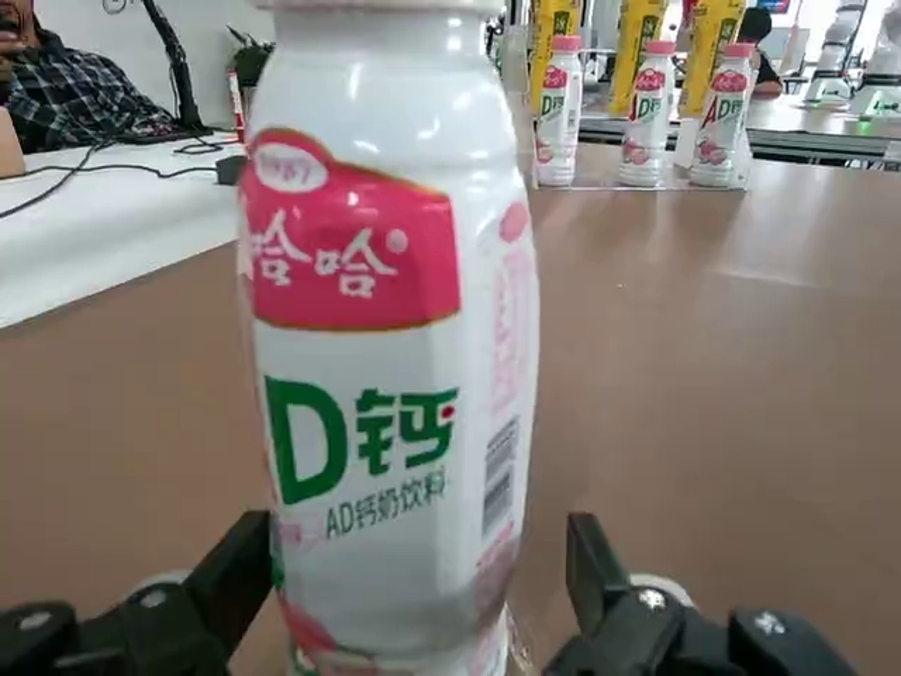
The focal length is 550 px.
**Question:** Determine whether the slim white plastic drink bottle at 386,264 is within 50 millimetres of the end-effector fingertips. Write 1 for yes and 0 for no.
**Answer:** 0

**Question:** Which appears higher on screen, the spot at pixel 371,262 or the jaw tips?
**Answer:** the spot at pixel 371,262

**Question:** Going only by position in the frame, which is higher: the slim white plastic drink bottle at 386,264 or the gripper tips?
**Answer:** the slim white plastic drink bottle at 386,264

